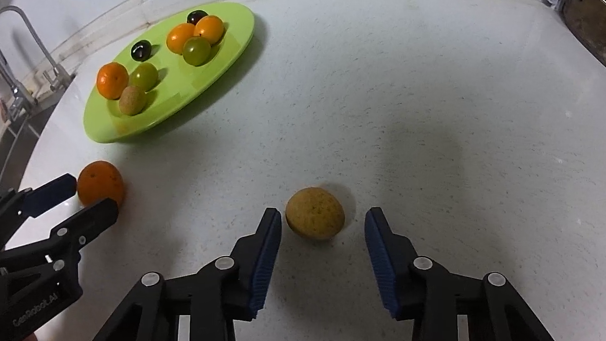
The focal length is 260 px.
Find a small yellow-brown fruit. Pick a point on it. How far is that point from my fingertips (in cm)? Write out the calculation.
Where the fingertips would meet: at (324, 215), depth ≈ 12.9 cm
Small yellow-brown fruit: at (315, 213), depth ≈ 11.0 cm
Ahead = object depth - fingertip depth = 11.0 - 12.9 = -1.9 cm
Right of the fingertips ≈ -0.4 cm
Down from the fingertips ≈ -0.7 cm
Total distance = sqrt(ahead^2 + right^2 + down^2) = sqrt((-1.9)^2 + (-0.4)^2 + (-0.7)^2) = 2.1 cm
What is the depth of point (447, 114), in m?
0.16
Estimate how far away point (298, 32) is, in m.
0.24
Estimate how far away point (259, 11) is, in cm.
27.8
